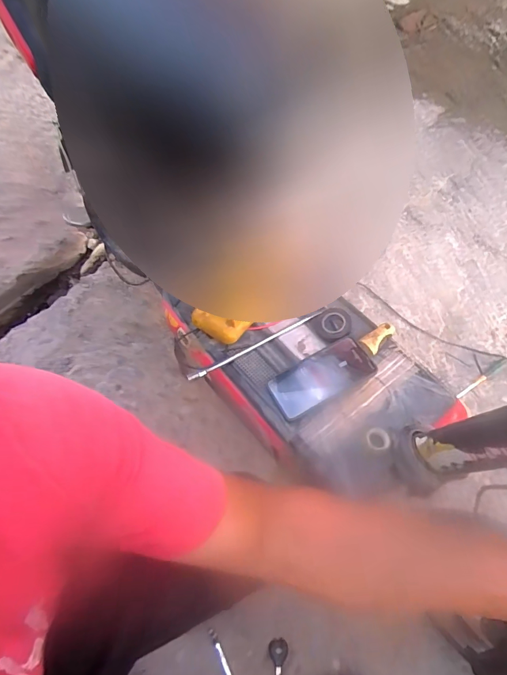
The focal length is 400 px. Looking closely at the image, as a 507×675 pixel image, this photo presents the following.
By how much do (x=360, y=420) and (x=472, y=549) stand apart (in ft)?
0.97

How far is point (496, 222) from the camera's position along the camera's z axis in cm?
137.3

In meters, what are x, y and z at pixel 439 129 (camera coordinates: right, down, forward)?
(0.777, -0.865, 1.680)

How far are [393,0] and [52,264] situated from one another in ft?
7.59

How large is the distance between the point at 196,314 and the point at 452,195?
120.2 cm

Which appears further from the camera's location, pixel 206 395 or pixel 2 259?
pixel 2 259

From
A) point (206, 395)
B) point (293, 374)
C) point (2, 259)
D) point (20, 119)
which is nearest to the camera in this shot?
point (293, 374)

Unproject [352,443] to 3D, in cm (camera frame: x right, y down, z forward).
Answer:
(14.3, 15.4, 57.1)

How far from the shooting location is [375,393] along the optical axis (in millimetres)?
620

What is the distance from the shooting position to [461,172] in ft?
4.99

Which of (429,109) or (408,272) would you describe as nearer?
(408,272)

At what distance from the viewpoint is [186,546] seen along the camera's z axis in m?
0.29

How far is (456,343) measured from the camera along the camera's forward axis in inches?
44.18

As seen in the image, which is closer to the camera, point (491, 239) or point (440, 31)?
point (491, 239)

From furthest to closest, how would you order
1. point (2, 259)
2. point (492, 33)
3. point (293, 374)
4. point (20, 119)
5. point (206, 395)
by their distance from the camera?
1. point (492, 33)
2. point (20, 119)
3. point (2, 259)
4. point (206, 395)
5. point (293, 374)

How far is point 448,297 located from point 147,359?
2.947ft

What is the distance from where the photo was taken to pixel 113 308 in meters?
1.17

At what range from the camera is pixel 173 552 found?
0.941 ft

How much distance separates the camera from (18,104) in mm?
1757

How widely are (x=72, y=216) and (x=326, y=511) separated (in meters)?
0.85

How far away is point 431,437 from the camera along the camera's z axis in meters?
0.50

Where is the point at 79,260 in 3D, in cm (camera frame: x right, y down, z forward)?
(-58.8, -25.8, 135.4)

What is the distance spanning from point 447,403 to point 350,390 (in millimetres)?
159
